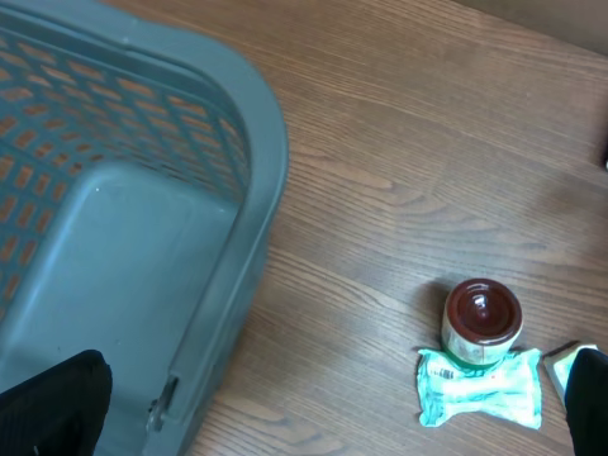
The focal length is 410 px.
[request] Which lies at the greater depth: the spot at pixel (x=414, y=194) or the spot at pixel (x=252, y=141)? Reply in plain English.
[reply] That would be the spot at pixel (x=414, y=194).
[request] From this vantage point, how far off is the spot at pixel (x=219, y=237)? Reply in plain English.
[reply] Somewhere near 0.451 m.
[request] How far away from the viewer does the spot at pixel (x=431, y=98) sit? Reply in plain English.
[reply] Maybe 0.490 m.
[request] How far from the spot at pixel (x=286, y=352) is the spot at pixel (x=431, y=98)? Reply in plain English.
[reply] About 0.342 m, straight-line.
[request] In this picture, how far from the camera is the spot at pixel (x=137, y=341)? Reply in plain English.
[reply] Maybe 0.439 m.
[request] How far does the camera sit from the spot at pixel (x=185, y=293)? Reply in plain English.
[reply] Approximately 0.444 m.
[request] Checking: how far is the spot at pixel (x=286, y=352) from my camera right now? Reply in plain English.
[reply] 0.448 m from the camera.
